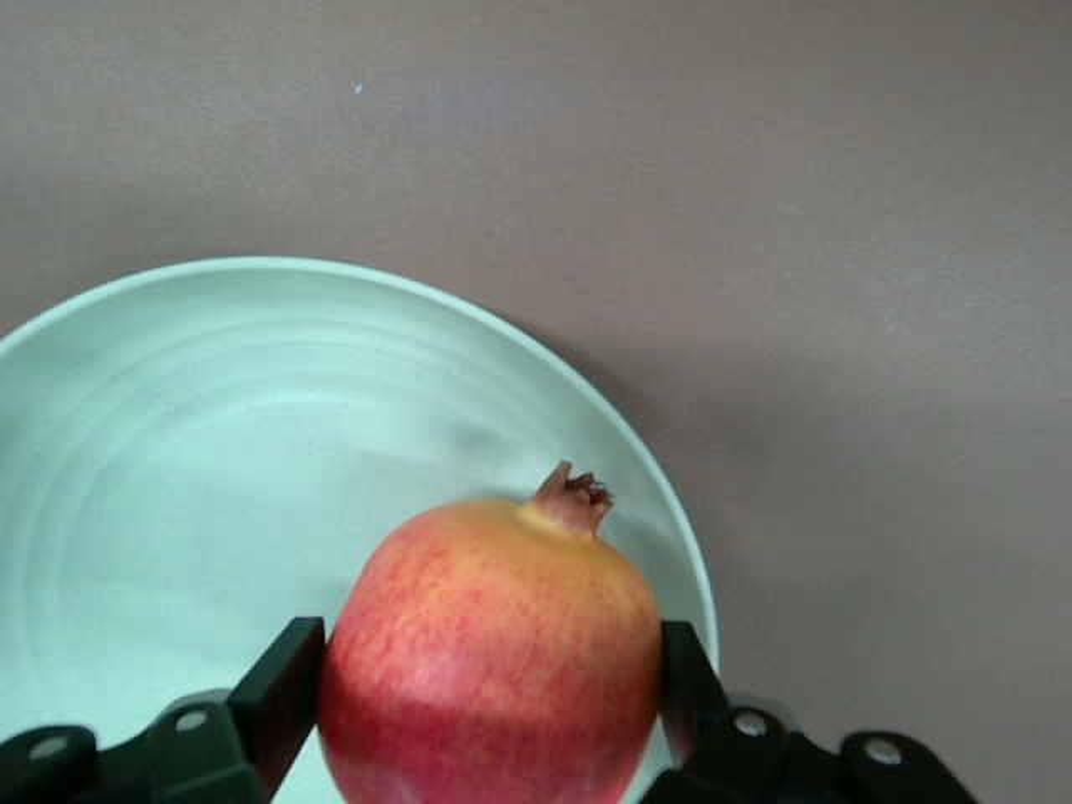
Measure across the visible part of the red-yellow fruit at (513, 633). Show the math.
Actual size ≈ 7.2 cm
Endpoints: (332, 633), (660, 633)
Size in pixels = 660 - 332 = 328 px
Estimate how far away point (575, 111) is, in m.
0.17
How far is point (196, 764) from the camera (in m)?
0.10
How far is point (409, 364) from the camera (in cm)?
17.1
